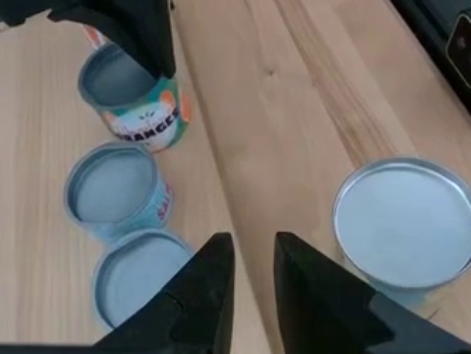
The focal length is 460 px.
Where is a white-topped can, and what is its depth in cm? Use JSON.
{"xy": [406, 225], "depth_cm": 22.2}
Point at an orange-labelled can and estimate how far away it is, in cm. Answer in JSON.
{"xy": [145, 122], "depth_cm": 31.1}
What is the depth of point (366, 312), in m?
0.067
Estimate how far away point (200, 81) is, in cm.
42.2
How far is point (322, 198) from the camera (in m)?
0.337
